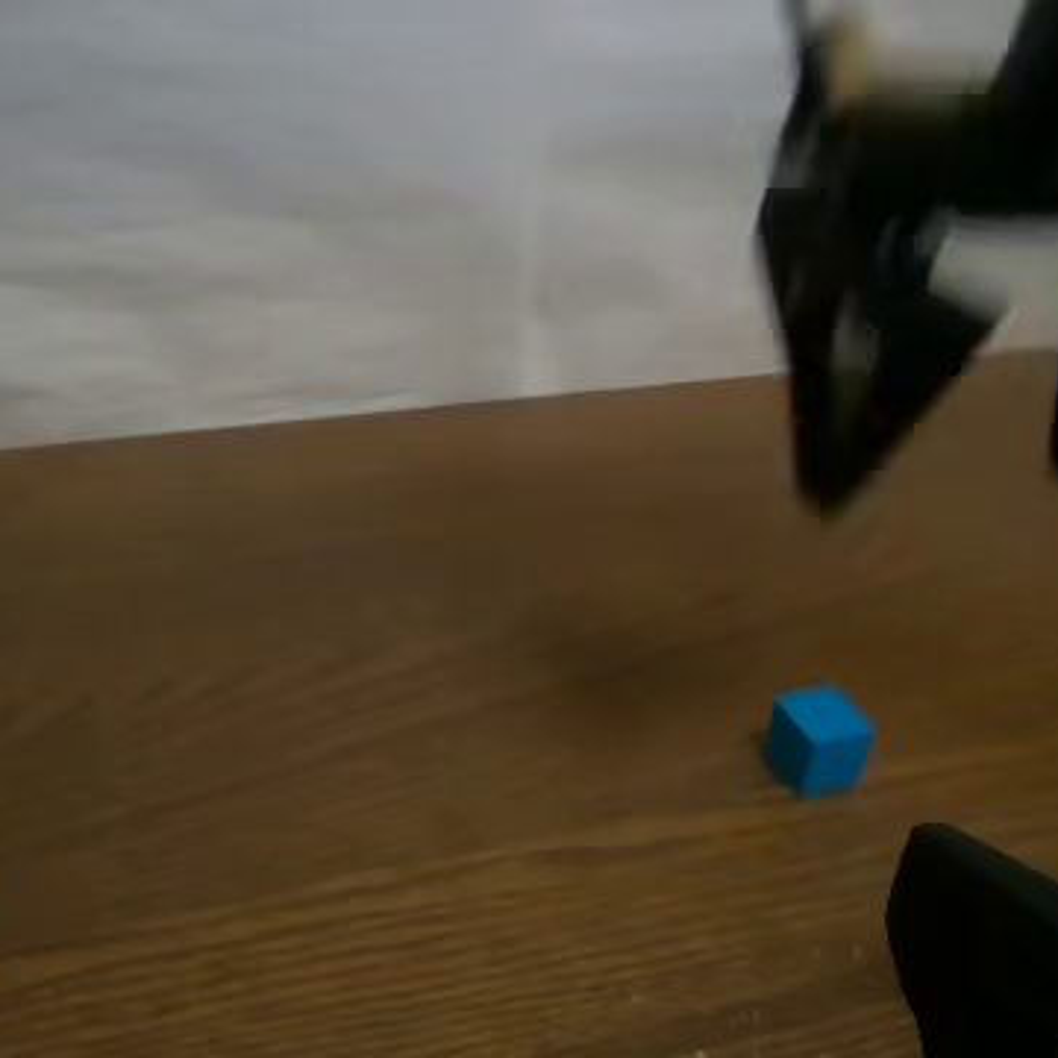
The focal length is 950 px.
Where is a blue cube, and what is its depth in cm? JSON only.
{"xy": [818, 739], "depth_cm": 34.1}
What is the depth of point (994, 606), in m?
0.46
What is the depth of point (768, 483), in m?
0.57
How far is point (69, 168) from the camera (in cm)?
54.2
